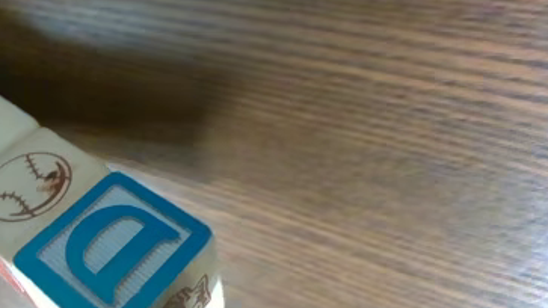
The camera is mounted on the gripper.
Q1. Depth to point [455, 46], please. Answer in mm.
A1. about 102 millimeters

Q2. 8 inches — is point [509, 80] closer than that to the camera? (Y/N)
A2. Y

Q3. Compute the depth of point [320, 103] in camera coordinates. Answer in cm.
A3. about 11.5 centimeters

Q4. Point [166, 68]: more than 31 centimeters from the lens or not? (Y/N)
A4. N

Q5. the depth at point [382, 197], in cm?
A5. about 11.9 centimeters

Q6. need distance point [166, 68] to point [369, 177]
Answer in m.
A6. about 0.057 meters

